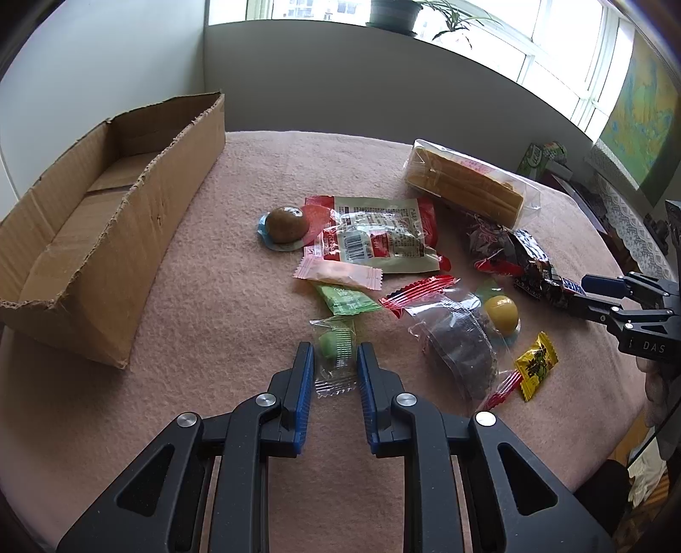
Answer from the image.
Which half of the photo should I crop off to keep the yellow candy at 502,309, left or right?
Left.
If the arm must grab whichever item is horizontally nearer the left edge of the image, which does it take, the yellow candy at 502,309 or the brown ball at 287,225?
The brown ball.
